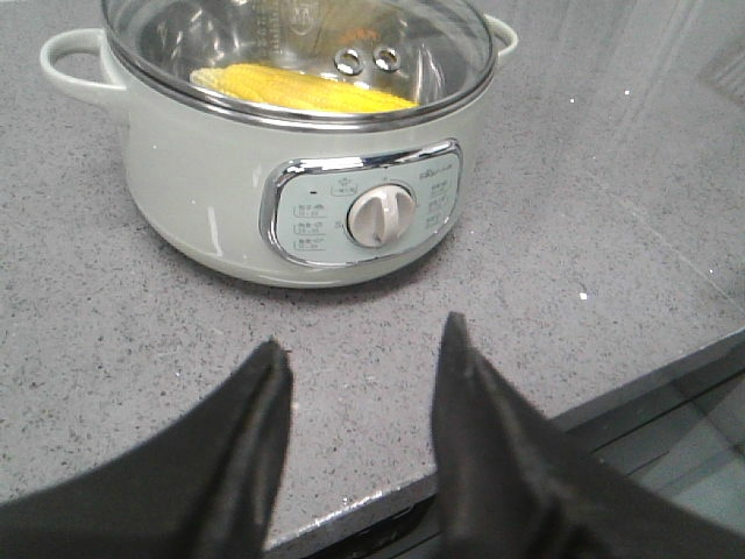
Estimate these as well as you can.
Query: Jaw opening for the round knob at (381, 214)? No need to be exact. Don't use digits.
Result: thirty-nine millimetres
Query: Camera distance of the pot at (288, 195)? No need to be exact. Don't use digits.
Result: two hundred ninety-four millimetres
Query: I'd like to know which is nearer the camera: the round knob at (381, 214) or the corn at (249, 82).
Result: the round knob
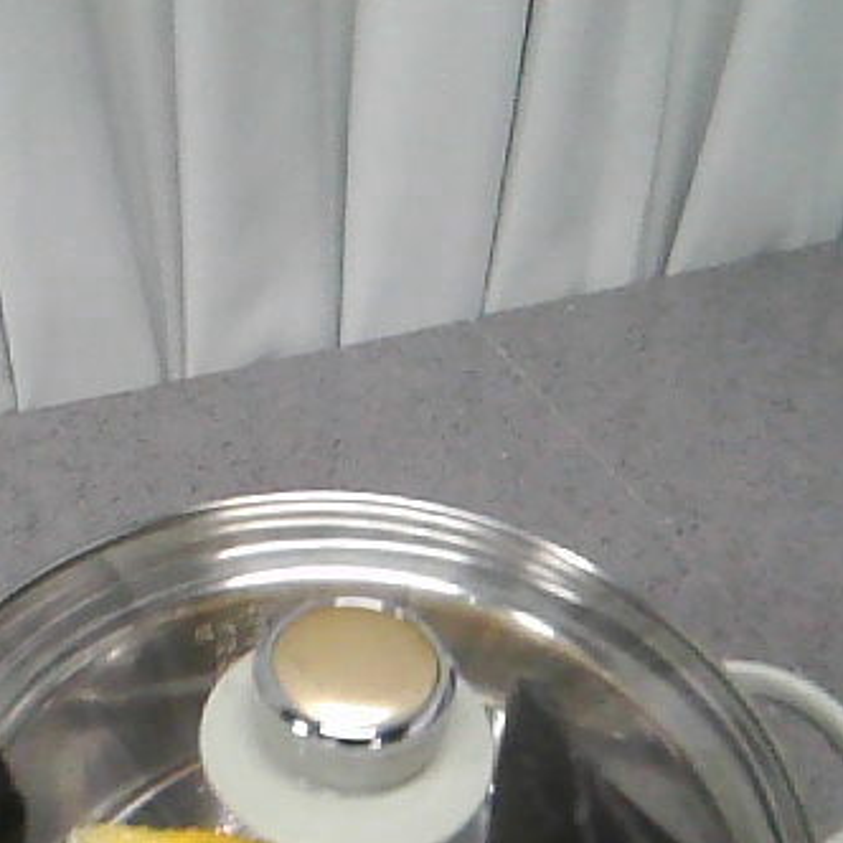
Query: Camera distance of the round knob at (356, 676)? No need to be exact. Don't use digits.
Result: two hundred seventy-five millimetres
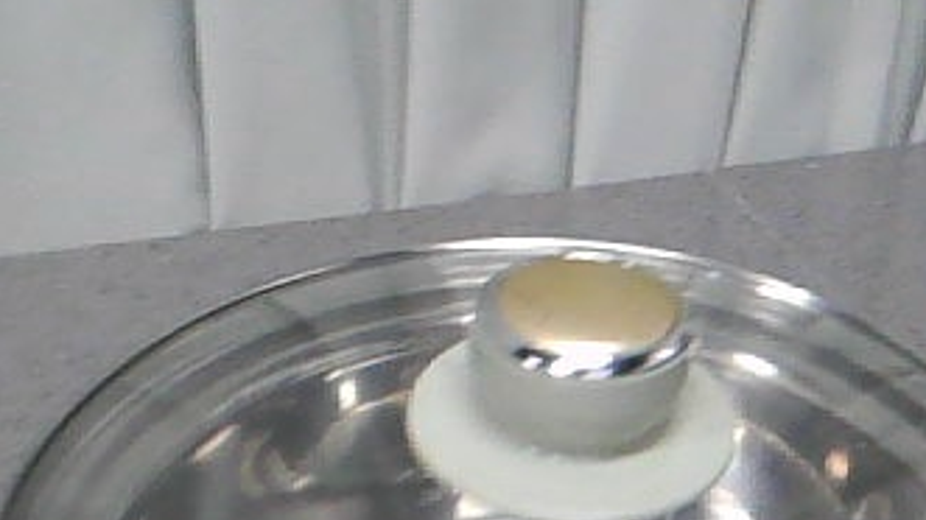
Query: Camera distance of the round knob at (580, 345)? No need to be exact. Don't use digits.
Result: two hundred sixty-six millimetres
